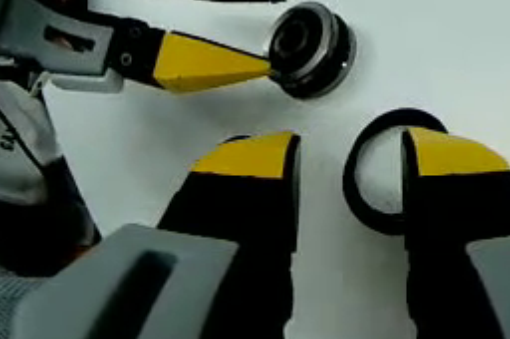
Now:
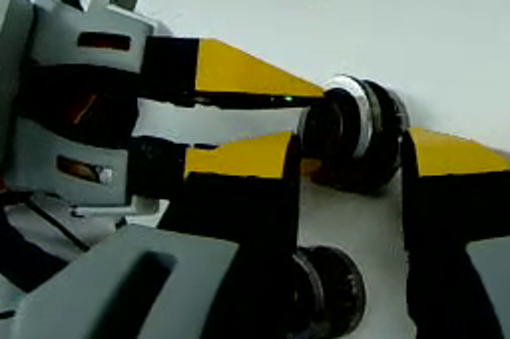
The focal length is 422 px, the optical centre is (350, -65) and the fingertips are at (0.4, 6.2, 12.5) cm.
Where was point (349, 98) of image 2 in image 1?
[316, 19]
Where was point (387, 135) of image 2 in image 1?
[337, 53]
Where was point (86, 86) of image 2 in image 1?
out of view
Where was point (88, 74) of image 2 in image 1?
out of view
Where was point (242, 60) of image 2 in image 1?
out of view
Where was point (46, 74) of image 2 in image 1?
out of view
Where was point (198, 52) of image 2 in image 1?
out of view
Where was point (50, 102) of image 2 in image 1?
out of view
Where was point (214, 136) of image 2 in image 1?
[189, 26]
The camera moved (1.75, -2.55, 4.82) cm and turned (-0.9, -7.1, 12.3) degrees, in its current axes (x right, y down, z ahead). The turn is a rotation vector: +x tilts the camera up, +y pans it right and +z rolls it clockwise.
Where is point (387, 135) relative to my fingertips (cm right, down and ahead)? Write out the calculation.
Match in image 1: (337, 53)
Lens distortion: too large to triangulate
Depth ≈ 12.8 cm
Right of the camera ≈ 1.2 cm
Down from the camera ≈ 6.6 cm
Offset = (right, down, depth) - fingertips = (1.2, 6.6, 12.8) - (0.4, 6.2, 12.5) = (0.8, 0.4, 0.3) cm
Between the fingers? yes
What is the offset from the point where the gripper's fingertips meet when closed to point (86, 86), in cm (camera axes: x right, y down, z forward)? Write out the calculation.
Match in image 1: out of view, so can't triangulate
Depth ≈ 14.9 cm
Right of the camera ≈ -11.5 cm
Down from the camera ≈ 6.6 cm
Offset = (right, down, depth) - fingertips = (-11.5, 6.6, 14.9) - (0.4, 6.2, 12.5) = (-11.9, 0.4, 2.4) cm
Between the fingers? no
